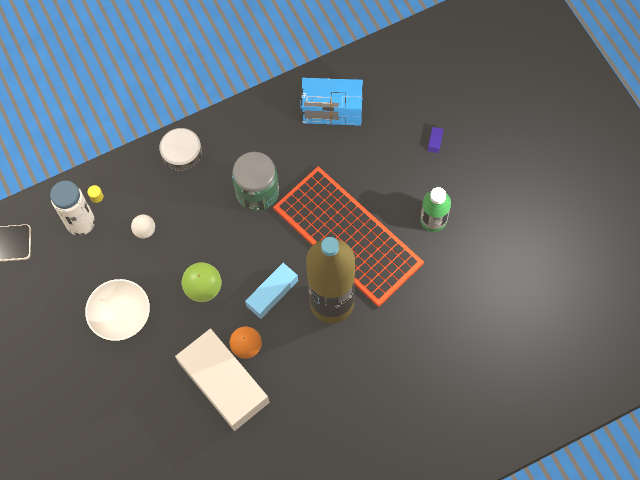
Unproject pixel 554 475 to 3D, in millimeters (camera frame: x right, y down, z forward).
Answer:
(574, 577, 2789)

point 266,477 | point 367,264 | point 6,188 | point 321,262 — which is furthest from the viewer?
point 6,188

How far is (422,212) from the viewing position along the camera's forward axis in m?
2.267

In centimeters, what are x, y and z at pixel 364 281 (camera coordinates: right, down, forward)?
(8.8, 8.2, 225.3)

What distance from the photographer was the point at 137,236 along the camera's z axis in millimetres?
2291

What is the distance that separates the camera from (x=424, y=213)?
7.392 ft

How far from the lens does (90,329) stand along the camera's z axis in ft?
7.368

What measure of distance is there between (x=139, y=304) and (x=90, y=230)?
19.3 centimetres

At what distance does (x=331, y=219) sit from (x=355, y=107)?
23.7cm

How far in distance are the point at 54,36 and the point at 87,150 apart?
387 mm

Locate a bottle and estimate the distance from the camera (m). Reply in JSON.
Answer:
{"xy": [435, 210], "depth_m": 2.220}

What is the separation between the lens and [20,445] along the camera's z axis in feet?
7.098

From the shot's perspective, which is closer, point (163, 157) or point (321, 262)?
point (321, 262)

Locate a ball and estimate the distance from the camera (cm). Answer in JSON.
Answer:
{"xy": [143, 226], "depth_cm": 227.5}

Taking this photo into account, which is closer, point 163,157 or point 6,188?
point 163,157

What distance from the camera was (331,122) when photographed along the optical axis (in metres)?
2.393

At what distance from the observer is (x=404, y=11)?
328.8 cm

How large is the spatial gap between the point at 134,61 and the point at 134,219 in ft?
3.536

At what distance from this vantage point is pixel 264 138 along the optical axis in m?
2.393
